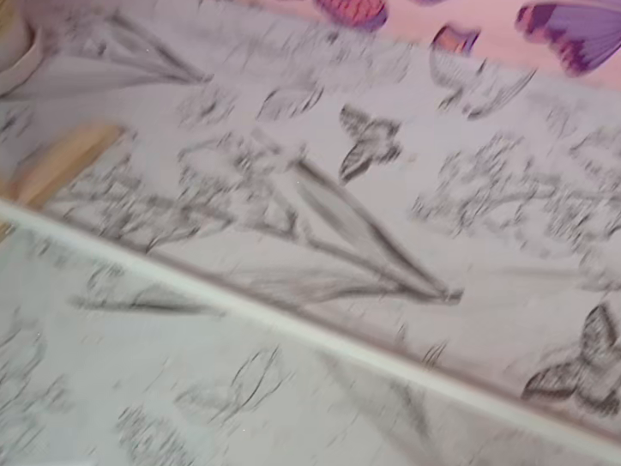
Comparing the spot at pixel (x=154, y=16) and the spot at pixel (x=101, y=211), the smaller distance from the camera belongs to the spot at pixel (x=101, y=211).
Of the spot at pixel (x=143, y=118) and the spot at pixel (x=334, y=367), the one nearer the lens is the spot at pixel (x=334, y=367).
Measured from the camera, the spot at pixel (x=531, y=415) is 32 cm away.
